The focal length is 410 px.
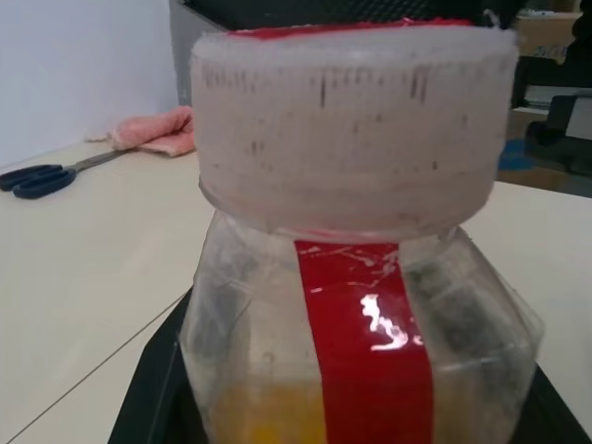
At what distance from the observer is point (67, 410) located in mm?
214

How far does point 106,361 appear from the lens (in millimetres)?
242

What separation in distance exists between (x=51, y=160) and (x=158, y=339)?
1.874ft

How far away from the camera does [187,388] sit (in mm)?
60

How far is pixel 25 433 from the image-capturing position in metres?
0.202

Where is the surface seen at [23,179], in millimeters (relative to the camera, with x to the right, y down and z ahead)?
(-318, -49, 456)

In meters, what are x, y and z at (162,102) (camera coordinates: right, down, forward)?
(-0.245, -0.221, 0.734)

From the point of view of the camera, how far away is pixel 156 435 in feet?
0.178

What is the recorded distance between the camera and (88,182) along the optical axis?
48.1 centimetres

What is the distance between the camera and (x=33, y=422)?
8.19 inches

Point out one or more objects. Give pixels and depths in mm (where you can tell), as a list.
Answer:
- bottle (355, 289)
- pink cloth (156, 128): 581 mm
- pale tabletop (69, 289)
- vertical red stripe label (370, 361)

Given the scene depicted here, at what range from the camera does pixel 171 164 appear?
1.766ft
